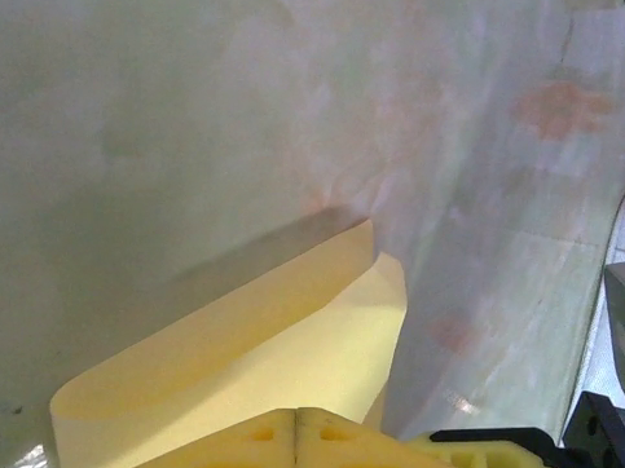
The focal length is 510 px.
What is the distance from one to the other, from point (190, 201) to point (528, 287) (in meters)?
0.22

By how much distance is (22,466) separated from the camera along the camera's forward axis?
84mm

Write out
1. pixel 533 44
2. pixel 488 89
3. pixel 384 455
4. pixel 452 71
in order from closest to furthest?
pixel 384 455
pixel 452 71
pixel 488 89
pixel 533 44

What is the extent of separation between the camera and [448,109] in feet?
0.55

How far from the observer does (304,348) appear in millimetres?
135

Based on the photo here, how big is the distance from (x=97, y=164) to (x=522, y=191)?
0.20m

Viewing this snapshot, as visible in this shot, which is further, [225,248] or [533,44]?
[533,44]

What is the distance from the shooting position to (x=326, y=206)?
0.13 metres

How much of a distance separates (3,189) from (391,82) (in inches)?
4.03

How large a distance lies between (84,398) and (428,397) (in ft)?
0.49

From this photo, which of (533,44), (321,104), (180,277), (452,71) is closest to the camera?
(180,277)

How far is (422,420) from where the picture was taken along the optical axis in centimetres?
20.5

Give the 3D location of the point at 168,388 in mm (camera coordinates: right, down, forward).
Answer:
(-30, 32, 104)

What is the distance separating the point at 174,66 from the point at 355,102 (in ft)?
0.18

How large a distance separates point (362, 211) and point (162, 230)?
0.06 m

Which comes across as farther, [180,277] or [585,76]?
[585,76]

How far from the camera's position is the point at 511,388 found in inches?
11.21

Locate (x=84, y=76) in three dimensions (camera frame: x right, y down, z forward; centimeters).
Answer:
(-3.6, -2.5, 8.0)

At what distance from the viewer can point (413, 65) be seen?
14.8 cm

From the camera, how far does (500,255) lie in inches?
9.03

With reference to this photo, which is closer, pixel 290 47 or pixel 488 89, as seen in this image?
pixel 290 47

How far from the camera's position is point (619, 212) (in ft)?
1.27

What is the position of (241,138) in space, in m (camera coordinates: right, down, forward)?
(-0.015, -0.020, 0.106)
